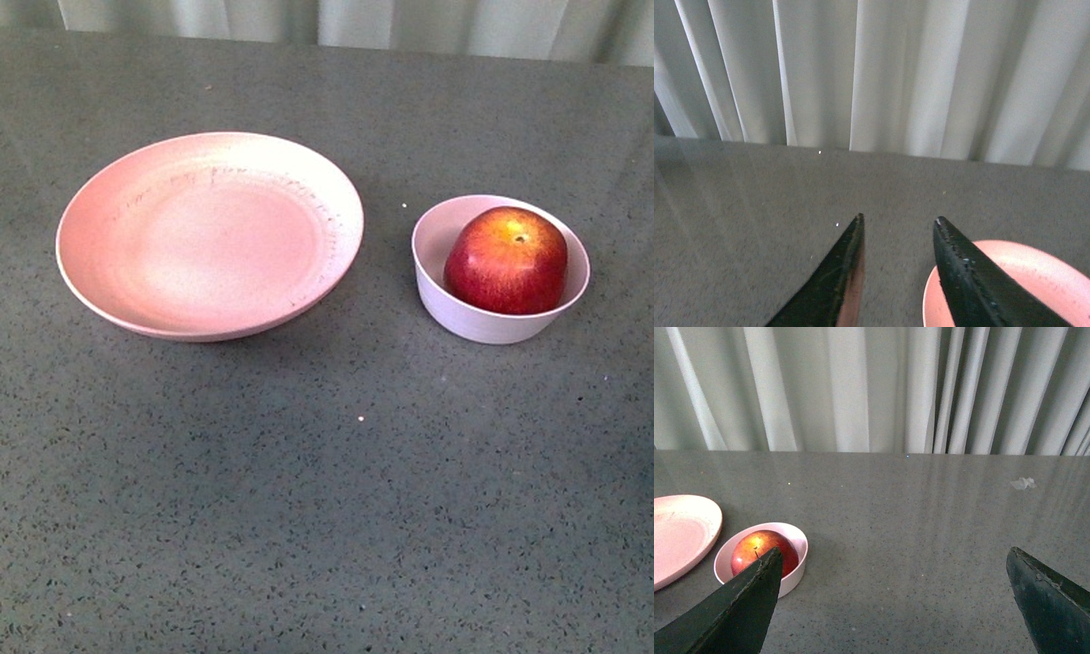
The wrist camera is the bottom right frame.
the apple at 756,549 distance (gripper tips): 26.6 cm
